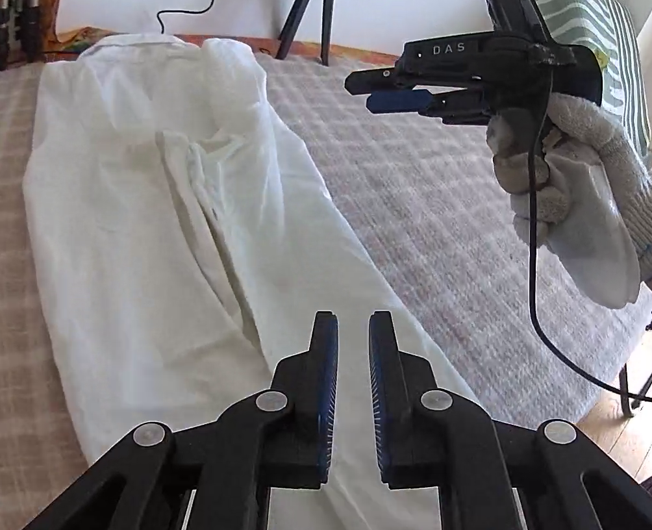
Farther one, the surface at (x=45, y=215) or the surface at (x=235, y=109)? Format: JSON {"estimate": "surface at (x=235, y=109)"}
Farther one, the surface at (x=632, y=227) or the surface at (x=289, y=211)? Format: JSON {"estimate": "surface at (x=289, y=211)"}
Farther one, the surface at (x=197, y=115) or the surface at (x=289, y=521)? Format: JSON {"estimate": "surface at (x=197, y=115)"}
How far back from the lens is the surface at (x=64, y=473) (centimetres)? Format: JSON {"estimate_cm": 14.6}
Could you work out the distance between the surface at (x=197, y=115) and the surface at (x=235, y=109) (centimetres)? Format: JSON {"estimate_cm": 5.2}
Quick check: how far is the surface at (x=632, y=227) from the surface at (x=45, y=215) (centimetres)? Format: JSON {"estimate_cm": 37.8}
